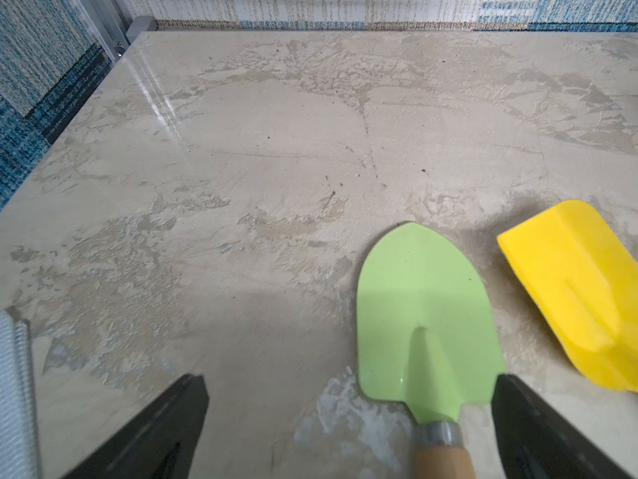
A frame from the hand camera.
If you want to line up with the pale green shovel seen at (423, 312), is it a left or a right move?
right
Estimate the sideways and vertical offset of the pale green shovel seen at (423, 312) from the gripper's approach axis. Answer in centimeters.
3.8 cm right and 2.4 cm down
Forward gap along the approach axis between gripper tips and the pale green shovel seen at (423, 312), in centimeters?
~5.8 cm
